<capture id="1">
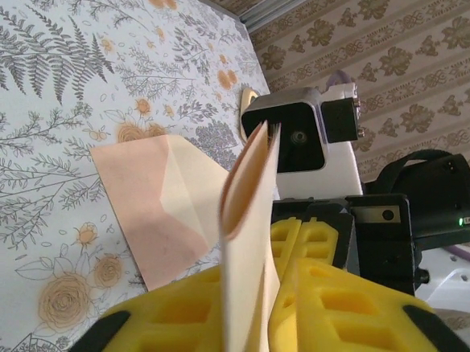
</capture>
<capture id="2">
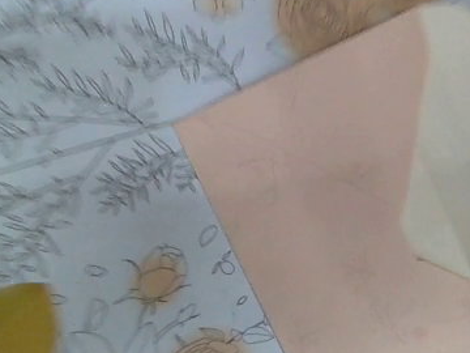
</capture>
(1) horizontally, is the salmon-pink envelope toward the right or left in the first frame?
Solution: Left
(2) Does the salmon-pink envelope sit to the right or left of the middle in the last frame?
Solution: Right
